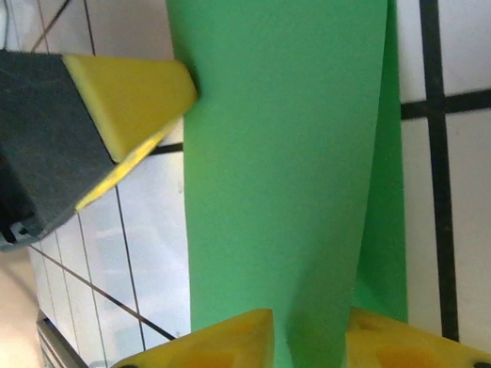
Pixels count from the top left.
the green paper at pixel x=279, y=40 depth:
4.1 in
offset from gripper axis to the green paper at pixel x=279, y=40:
Left 0.3 in; up 2.5 in
